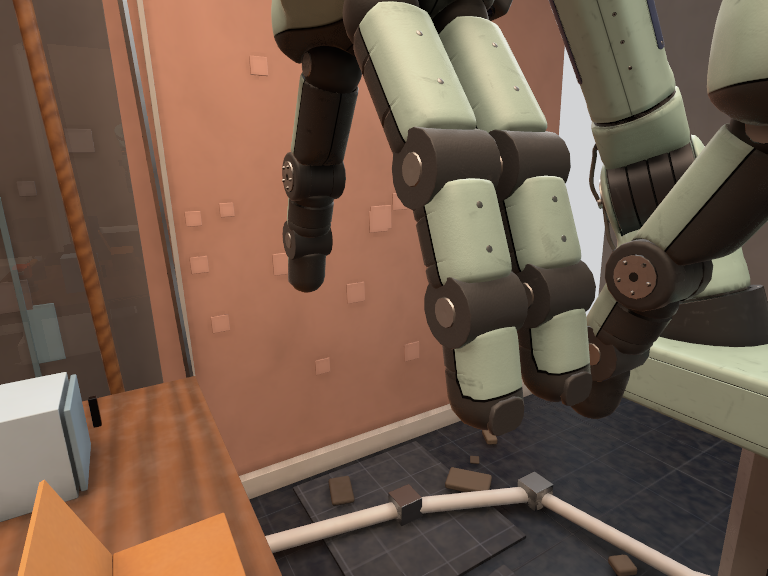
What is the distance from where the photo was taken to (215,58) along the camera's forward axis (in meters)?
1.446

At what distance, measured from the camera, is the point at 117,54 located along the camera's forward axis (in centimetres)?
131.6

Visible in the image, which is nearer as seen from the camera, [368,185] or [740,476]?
[740,476]

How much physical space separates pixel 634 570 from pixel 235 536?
4.511ft

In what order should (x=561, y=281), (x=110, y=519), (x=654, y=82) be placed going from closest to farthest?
(x=561, y=281) < (x=654, y=82) < (x=110, y=519)

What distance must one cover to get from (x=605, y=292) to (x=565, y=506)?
1.700 meters

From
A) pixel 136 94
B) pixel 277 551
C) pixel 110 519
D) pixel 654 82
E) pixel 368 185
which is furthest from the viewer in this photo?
pixel 368 185

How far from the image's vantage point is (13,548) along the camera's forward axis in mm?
553

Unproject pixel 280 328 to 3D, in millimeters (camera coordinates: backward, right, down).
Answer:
(-1743, -399, 156)

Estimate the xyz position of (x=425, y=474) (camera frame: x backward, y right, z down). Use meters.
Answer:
(-1.876, 0.172, 0.773)

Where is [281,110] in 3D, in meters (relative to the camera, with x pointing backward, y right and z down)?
(-1.582, -0.358, -0.621)

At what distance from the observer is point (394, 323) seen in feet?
6.607

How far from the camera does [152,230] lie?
1453 mm

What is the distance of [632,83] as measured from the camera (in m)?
0.509

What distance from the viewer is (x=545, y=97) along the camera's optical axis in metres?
2.202

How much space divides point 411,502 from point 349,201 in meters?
1.139

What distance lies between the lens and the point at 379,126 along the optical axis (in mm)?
1784

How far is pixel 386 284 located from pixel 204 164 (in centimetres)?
85.3

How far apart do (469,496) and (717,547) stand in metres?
0.813

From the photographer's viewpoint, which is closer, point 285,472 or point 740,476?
point 740,476

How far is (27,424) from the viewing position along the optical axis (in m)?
0.588

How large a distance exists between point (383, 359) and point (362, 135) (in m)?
0.953

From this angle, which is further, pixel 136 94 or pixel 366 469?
pixel 366 469
